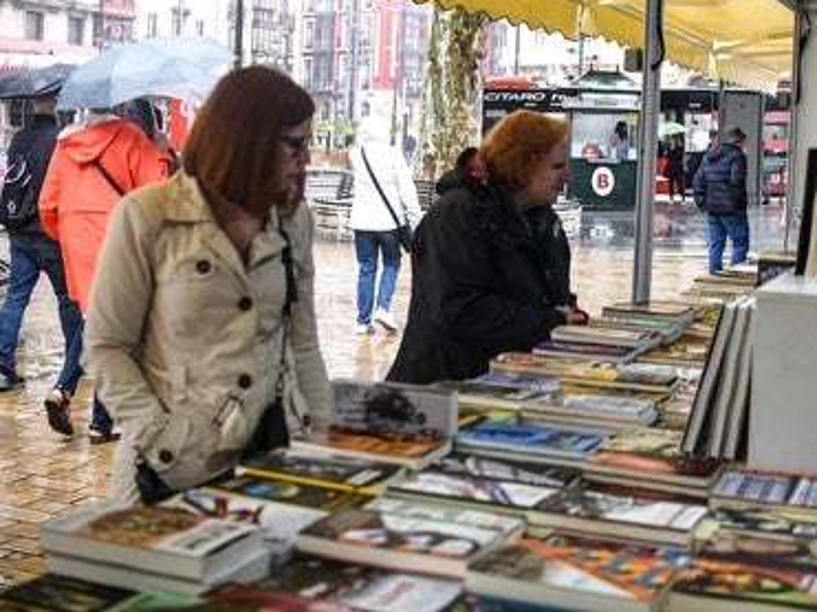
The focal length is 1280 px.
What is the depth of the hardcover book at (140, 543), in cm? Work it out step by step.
Edge pixels: (44, 525), (252, 558)
True size ~ 24.6 cm
Size in the image = sqrt((252 - 44)**2 + (558 - 525)**2) = 211 px
Distance = focal length * true size / size in the image = 1280 * 24.6 / 211 = 149.2 cm
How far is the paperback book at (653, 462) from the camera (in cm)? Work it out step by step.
Edge pixels: (593, 451), (718, 471)
True size ~ 20.0 cm
Size in the image = sqrt((718 - 593)**2 + (471 - 451)**2) = 127 px
Distance = focal length * true size / size in the image = 1280 * 20.0 / 127 = 201.6 cm
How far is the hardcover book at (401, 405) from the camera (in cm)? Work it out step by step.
Edge pixels: (331, 403), (457, 412)
True size ~ 21.2 cm
Size in the image = sqrt((457 - 331)**2 + (412 - 403)**2) = 126 px
Distance = focal length * true size / size in the image = 1280 * 21.2 / 126 = 215.4 cm
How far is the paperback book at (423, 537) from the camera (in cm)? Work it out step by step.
Edge pixels: (296, 547), (523, 521)
True size ~ 28.7 cm
Size in the image = sqrt((523 - 296)**2 + (547 - 521)**2) = 228 px
Distance = focal length * true size / size in the image = 1280 * 28.7 / 228 = 161.1 cm
